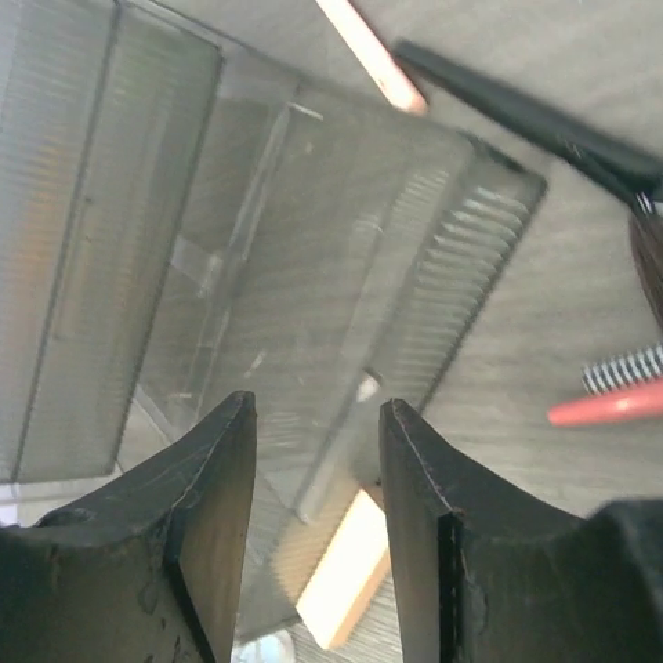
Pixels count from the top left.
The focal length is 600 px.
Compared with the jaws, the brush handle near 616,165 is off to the right.
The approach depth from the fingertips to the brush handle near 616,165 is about 8.7 centimeters.
